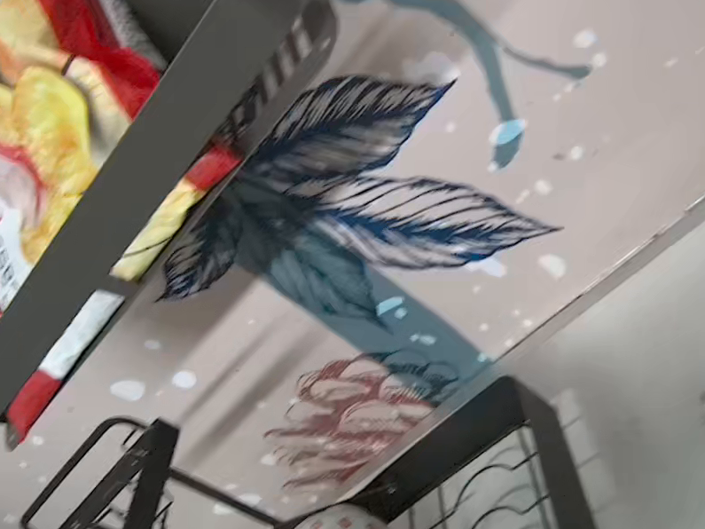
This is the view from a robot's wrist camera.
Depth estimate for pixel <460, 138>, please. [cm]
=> 48.8 centimetres
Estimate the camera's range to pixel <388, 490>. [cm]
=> 51.3 centimetres
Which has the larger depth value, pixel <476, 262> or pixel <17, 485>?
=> pixel <17, 485>
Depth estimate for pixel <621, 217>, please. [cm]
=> 51.3 centimetres
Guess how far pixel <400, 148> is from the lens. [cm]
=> 49.7 centimetres
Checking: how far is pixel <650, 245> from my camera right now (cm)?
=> 50.7 centimetres
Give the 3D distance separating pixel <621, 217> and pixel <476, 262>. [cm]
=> 13.5 centimetres
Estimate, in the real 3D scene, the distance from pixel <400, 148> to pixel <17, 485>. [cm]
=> 60.3 centimetres
